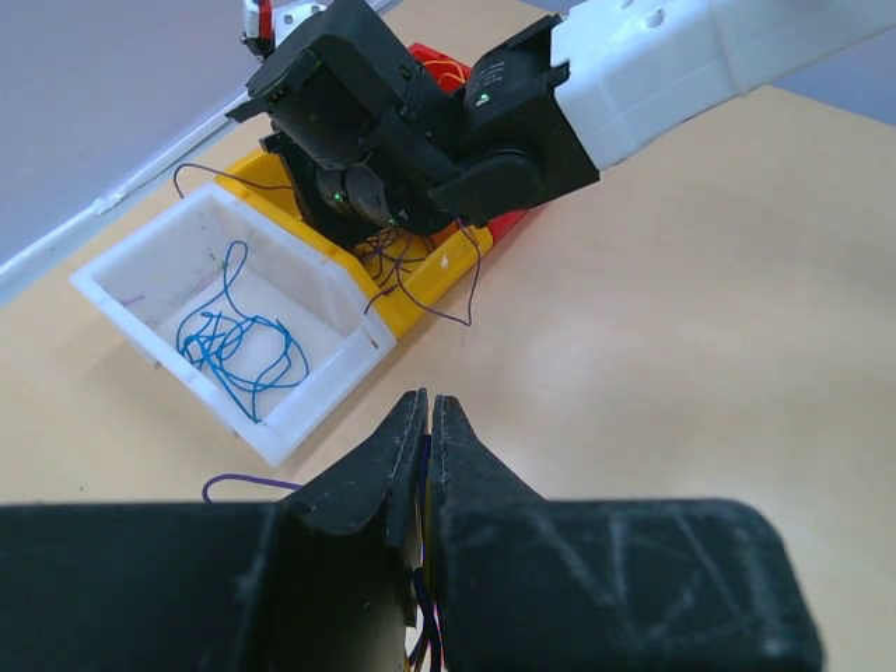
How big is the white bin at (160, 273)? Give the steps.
Actual span ≈ 18.4 cm
Edge pixels: (150, 222), (338, 403)
Span in the image = √((338 - 150)² + (403 - 222)²) = 261 px
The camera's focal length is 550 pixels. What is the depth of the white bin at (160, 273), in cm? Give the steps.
Distance from the camera = focal length × actual span / span in the image = 550 × 18.4 / 261 = 38.8 cm
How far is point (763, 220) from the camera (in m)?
0.505
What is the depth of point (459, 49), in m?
0.641
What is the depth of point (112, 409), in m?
0.393
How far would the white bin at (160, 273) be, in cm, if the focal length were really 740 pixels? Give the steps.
Distance from the camera = focal length × actual span / span in the image = 740 × 18.4 / 261 = 52.2 cm
